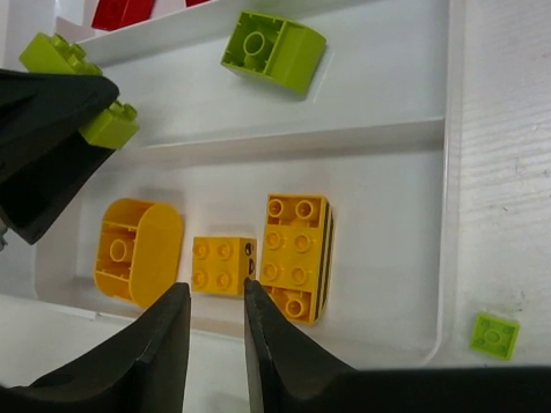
**Question:** Is the width of the green lego seen at x=272, y=49 too great for fingers that open to 5cm? True or false?
**Answer:** false

**Question:** Please state how far the white tray seen at x=223, y=141 has to travel left/right, up/down and forward/back, in directions relative to the camera, to get to the green lego seen at x=272, y=49. I need it in centimetres. Round it. Use signs: + is left and down and forward.
**Answer:** -3, -5, 0

